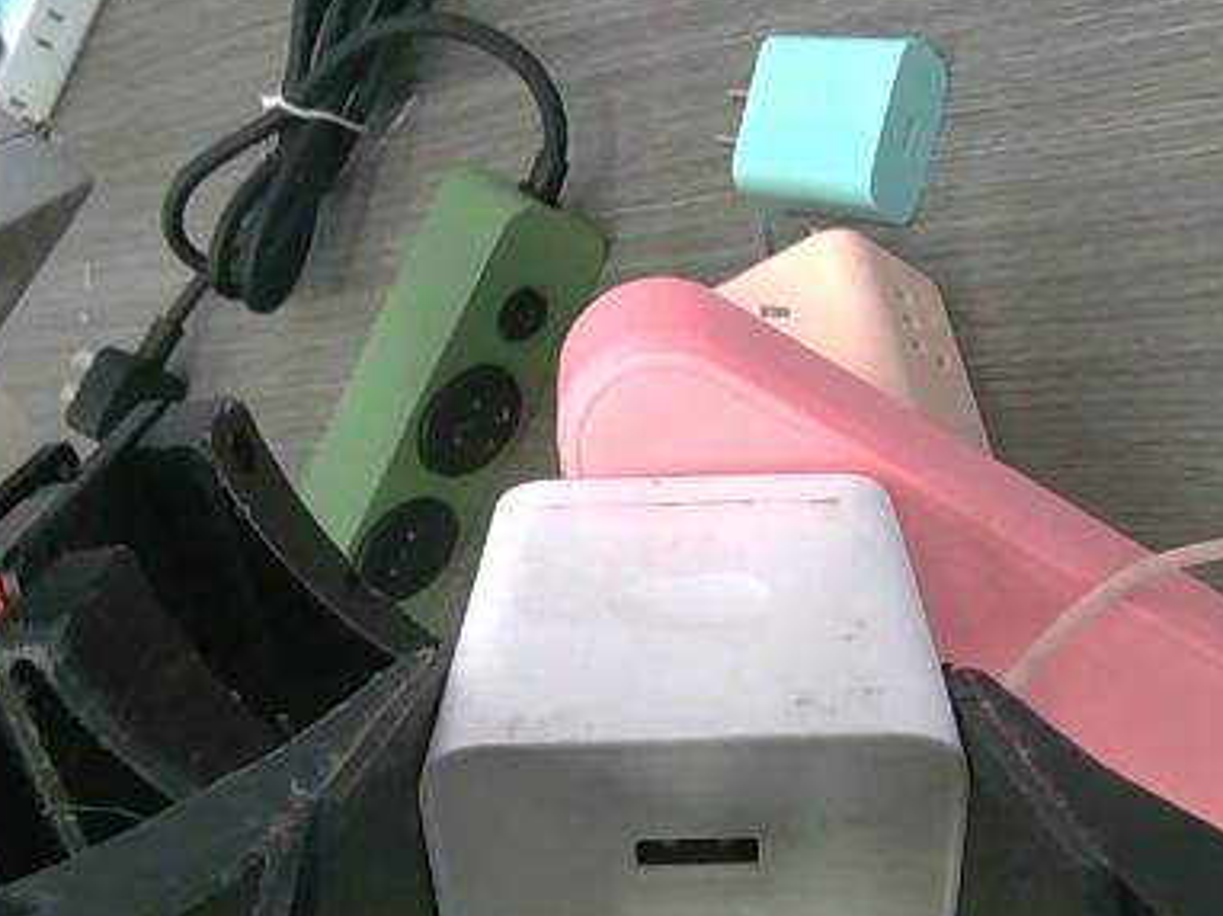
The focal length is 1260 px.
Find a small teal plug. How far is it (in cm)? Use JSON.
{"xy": [840, 110], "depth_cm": 30.4}
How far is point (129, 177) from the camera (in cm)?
51.6
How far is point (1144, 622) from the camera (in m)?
0.175
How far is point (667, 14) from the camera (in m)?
0.370
